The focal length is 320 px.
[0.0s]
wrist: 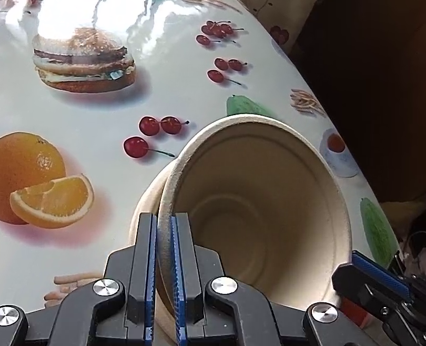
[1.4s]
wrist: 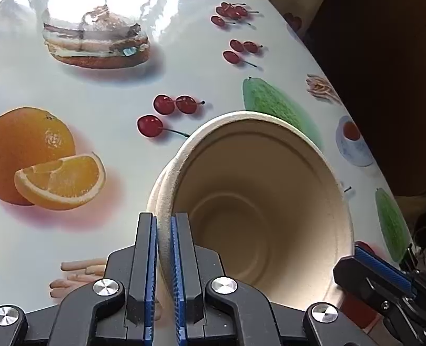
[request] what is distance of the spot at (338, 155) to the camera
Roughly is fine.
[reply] 34 centimeters
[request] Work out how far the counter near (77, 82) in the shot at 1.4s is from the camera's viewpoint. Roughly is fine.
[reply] 21 centimeters
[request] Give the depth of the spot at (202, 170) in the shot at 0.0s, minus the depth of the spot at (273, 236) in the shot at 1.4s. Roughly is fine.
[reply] -4 centimeters
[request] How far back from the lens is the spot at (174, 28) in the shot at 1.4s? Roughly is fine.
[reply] 30 centimeters
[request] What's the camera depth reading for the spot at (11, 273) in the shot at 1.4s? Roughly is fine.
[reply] 14 centimeters
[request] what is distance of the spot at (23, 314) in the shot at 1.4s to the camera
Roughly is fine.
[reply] 7 centimeters
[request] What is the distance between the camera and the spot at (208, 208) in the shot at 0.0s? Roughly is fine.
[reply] 20 centimeters
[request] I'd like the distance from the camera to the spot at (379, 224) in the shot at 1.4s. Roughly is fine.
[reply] 33 centimeters
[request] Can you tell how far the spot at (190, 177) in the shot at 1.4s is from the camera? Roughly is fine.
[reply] 17 centimeters
